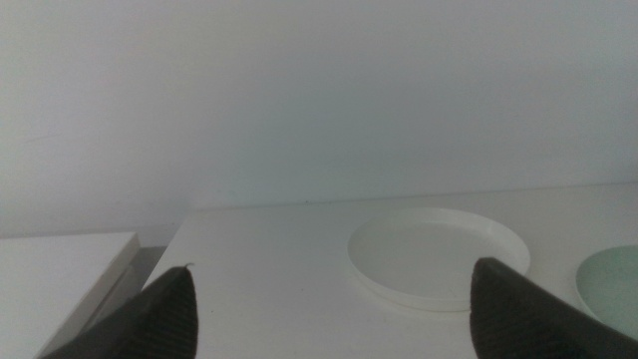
Operator: From the tips of the fingers, how far forward along the approach axis is the pale mint green bowl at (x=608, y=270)? I need it in mm. Roughly is fine.
Robot: 269
Operator: how far is the pale mint green bowl off the gripper centerline, left or right? I need it in mm. Roughly is fine.
Robot: right 275
